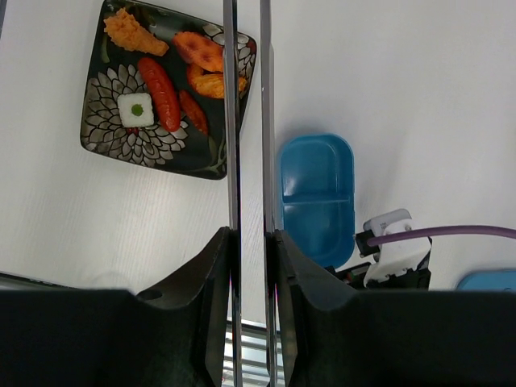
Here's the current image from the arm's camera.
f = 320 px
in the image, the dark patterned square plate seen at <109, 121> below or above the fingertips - above
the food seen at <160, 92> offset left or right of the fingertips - left 4.8 inches
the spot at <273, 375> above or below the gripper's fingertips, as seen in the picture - below
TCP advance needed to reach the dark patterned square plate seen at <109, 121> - 9.8 inches
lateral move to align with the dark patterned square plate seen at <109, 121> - left 7.5 inches
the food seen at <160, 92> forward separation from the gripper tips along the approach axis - 10.4 inches
